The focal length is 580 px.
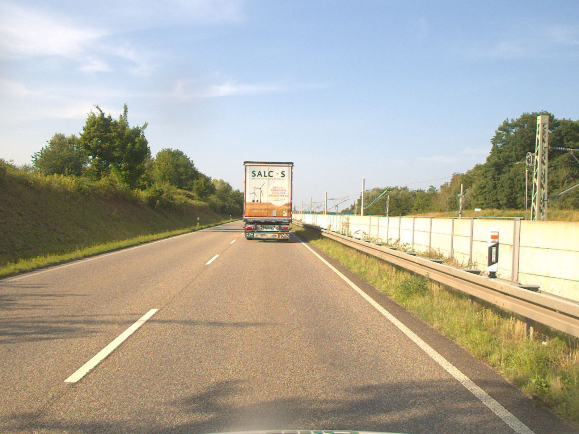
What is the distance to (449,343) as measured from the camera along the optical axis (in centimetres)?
703

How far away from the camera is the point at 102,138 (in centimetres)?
4320

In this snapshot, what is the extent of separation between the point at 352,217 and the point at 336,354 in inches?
2565

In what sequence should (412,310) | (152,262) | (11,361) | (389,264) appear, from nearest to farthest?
(11,361)
(412,310)
(389,264)
(152,262)

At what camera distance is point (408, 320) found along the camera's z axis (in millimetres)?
8349

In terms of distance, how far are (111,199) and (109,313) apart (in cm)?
3549

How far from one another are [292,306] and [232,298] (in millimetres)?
1291

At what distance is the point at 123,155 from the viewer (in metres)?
43.3

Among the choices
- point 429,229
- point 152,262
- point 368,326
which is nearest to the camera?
point 368,326

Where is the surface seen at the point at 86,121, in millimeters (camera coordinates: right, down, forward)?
(-15184, -6806, 43393)

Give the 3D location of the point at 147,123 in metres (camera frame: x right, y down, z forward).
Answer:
(-12.43, -7.83, 50.90)

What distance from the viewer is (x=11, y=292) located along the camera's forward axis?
10.5 meters

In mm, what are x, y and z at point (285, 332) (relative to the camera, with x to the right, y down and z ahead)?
(-50, 1402, 7427)

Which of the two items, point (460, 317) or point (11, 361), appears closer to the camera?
point (11, 361)

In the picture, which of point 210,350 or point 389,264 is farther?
point 389,264

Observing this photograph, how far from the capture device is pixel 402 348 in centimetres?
670

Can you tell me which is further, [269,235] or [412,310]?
[269,235]

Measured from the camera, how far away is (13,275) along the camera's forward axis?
13094mm

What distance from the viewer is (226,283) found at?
12634 mm

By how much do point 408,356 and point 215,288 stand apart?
19.9 ft

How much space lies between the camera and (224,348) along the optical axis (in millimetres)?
6543

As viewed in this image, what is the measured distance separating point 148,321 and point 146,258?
10.8 m

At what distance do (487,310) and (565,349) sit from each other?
2.45 metres
